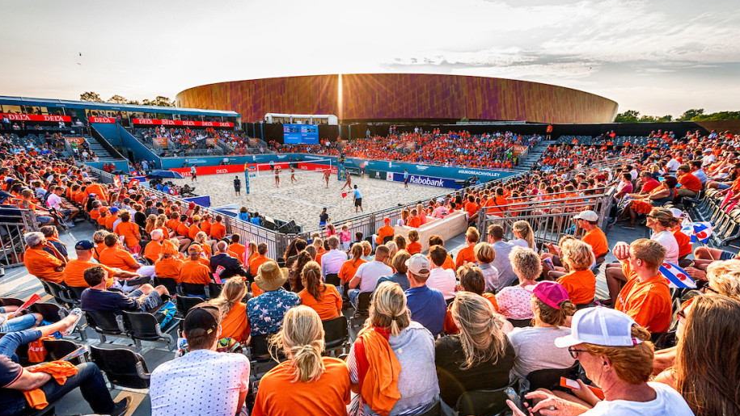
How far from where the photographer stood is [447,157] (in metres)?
32.9

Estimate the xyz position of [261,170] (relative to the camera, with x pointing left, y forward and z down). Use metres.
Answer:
(13.36, 38.69, -4.67)

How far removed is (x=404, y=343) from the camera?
2428 mm

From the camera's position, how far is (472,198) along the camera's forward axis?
1168 centimetres

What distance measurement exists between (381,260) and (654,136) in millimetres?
27898

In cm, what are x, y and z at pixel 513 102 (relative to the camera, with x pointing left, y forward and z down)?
(-2333, 4949, -1720)

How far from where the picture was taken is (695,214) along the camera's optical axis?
8.19 meters

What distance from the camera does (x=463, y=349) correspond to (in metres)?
2.47

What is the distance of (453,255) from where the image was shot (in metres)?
8.56

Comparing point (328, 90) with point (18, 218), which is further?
point (328, 90)

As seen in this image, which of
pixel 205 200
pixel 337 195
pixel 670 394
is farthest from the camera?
pixel 337 195

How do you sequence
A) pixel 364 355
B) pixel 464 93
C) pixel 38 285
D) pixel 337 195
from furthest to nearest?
pixel 464 93
pixel 337 195
pixel 38 285
pixel 364 355

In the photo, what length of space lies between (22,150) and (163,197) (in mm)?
24188

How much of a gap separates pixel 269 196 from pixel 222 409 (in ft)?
71.2

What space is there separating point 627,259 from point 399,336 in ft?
11.5

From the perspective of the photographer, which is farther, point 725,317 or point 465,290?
point 465,290

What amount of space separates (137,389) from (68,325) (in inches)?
42.1

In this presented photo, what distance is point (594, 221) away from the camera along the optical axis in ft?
17.6

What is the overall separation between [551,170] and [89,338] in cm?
2537

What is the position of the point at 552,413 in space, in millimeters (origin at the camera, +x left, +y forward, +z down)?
(-1200, 2046, 1341)

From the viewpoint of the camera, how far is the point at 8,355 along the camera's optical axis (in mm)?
3020

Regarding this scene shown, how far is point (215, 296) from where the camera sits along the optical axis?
19.1 feet

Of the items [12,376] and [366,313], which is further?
[366,313]
